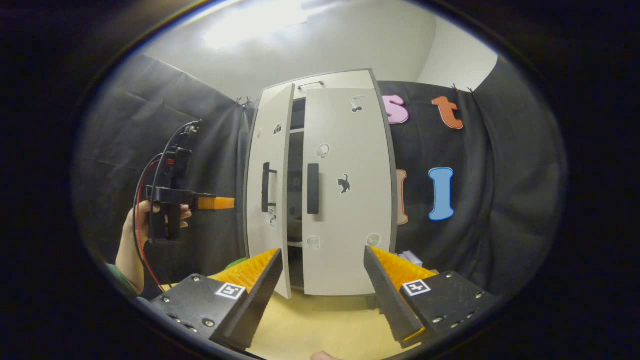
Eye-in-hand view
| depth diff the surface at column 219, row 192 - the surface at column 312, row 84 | 9 inches |
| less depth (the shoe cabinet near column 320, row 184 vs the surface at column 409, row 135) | the shoe cabinet near column 320, row 184 |
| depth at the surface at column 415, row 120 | 29 inches |
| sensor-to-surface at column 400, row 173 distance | 30 inches |
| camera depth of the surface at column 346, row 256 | 17 inches |
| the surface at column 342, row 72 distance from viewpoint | 22 inches |
